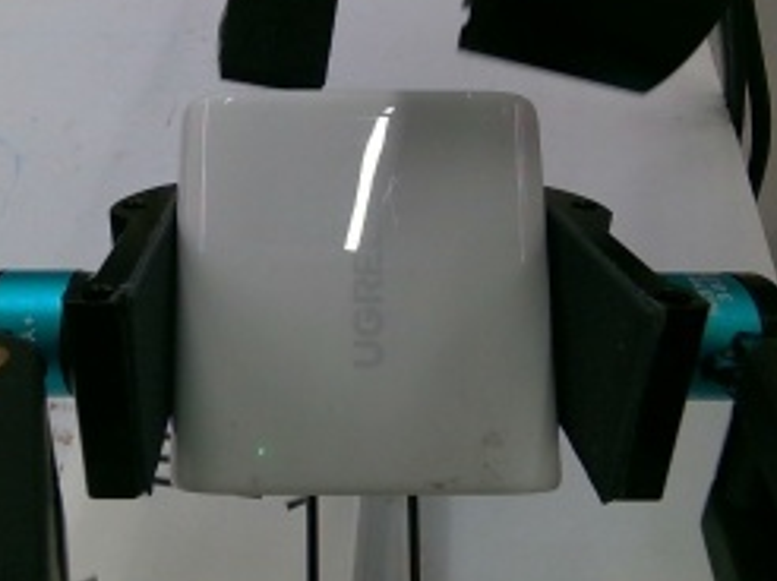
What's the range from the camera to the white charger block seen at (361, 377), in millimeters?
73
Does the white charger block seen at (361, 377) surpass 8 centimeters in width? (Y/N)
N
